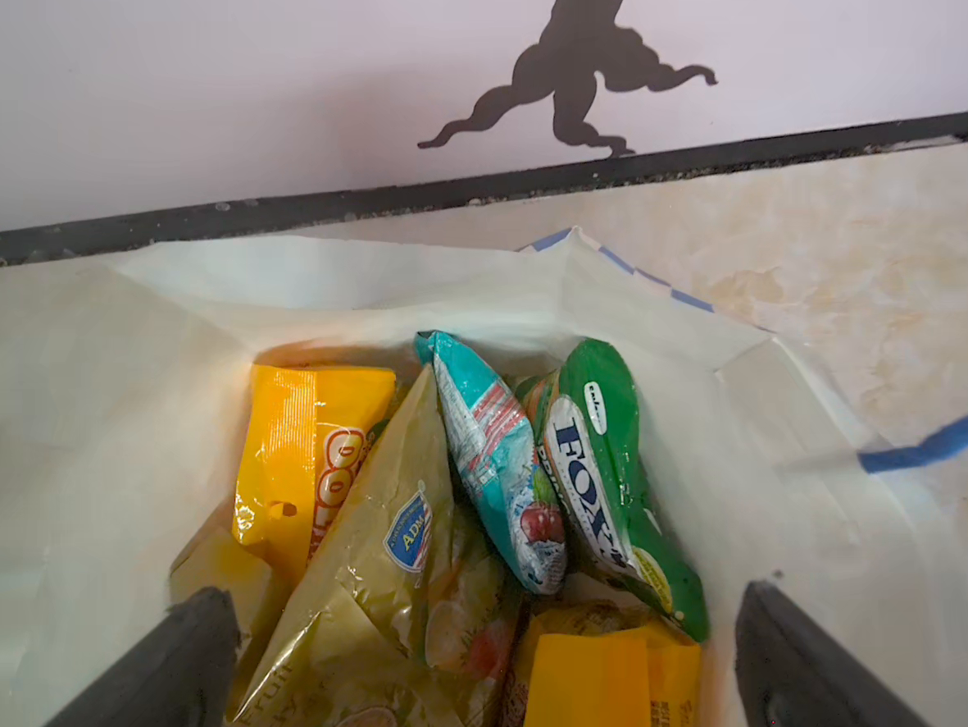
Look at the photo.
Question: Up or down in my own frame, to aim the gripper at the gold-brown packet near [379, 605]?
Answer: down

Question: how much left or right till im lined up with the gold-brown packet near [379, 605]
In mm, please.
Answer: 42 mm to the left

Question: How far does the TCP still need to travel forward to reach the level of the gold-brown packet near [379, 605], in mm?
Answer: 100 mm

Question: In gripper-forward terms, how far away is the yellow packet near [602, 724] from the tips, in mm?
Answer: 63 mm

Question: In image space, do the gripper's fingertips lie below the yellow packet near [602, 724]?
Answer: no

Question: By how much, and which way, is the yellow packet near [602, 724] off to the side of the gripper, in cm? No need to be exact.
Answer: 5 cm to the right

